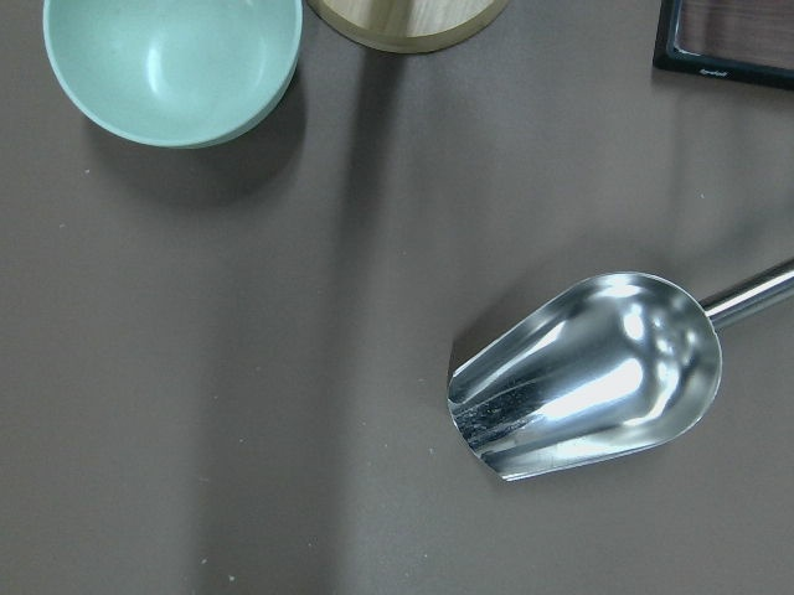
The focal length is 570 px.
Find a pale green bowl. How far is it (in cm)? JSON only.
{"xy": [174, 61], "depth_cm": 35.0}
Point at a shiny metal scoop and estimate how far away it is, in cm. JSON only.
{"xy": [588, 372], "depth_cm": 32.9}
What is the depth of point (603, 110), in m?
0.353
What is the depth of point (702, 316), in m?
0.301
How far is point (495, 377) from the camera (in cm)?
33.8
